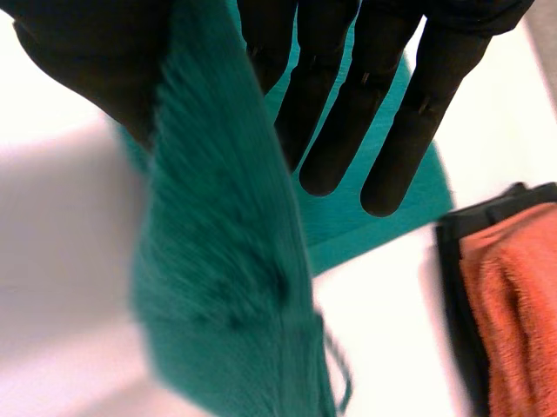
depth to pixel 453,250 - 27.4 centimetres
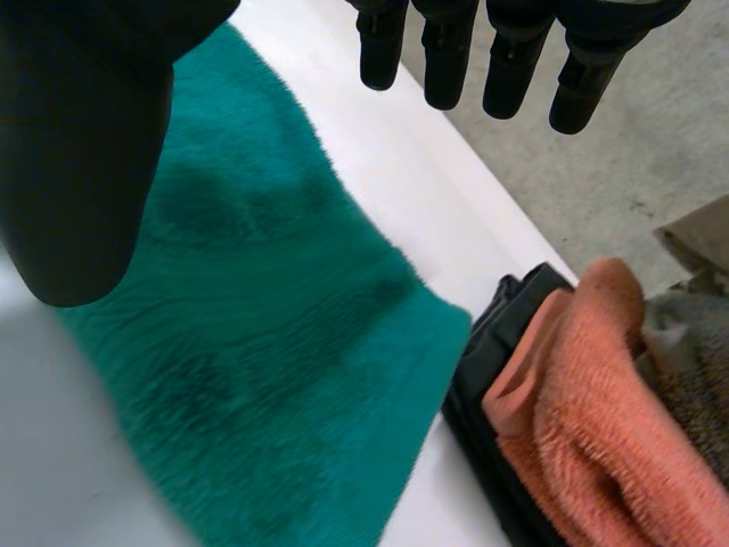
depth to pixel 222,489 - 13.6 centimetres
